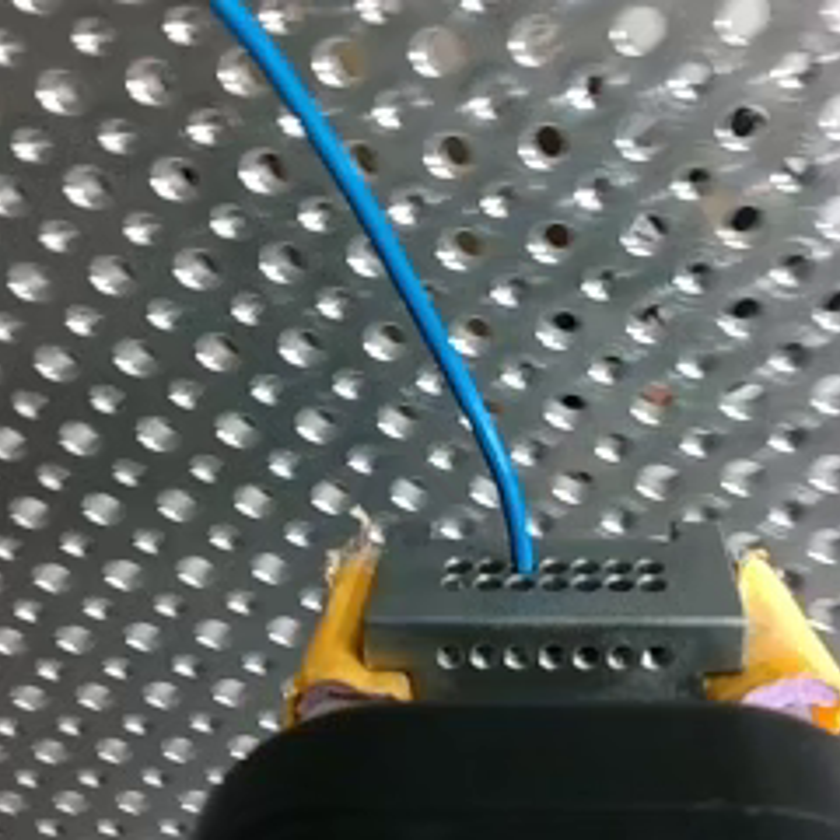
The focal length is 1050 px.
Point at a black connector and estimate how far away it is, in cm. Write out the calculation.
Position in the image: (554, 635)
Opposite edges: (365, 614), (743, 614)
Span in pixels = 743 - 365 = 378 px
Actual span ≈ 4.1 cm
Depth = focal length × actual span / span in pixels = 1050 × 4.1 / 378 = 11.4 cm
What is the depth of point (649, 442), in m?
0.246
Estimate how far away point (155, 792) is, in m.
0.314
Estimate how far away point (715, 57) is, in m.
0.207
